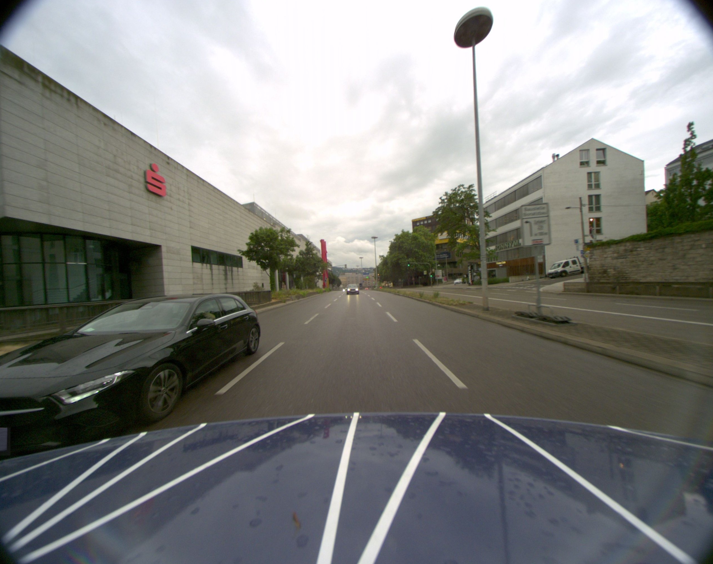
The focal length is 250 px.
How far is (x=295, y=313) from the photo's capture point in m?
13.9

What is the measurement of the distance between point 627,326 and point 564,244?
38354mm

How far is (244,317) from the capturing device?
551cm

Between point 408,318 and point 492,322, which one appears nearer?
point 492,322

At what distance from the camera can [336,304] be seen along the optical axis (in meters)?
19.1

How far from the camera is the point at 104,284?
16.1 meters

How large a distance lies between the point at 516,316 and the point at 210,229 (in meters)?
27.8

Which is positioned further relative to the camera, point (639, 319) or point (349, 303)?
point (349, 303)

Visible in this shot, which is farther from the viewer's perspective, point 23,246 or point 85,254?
point 85,254

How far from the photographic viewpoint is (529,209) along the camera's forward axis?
9.26m

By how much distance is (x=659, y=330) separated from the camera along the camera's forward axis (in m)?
6.54

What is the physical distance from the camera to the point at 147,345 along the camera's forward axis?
3290 millimetres

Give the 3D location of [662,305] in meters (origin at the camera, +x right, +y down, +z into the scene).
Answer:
(13.29, 1.03, 11.03)

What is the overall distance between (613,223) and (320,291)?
4394 cm

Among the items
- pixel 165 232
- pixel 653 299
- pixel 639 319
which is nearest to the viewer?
pixel 639 319

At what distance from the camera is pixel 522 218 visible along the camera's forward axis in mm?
7232

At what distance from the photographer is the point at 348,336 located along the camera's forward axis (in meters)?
7.76

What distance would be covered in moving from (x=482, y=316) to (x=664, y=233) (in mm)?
18130

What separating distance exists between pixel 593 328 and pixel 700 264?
682 inches

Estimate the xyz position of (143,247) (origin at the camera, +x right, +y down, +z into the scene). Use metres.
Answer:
(-16.57, -2.66, 19.87)

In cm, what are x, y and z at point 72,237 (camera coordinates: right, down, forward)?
(-1632, -254, 1472)

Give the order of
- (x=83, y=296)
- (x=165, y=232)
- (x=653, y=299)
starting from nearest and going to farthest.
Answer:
(x=653, y=299), (x=83, y=296), (x=165, y=232)

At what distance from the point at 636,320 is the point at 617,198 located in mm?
43012
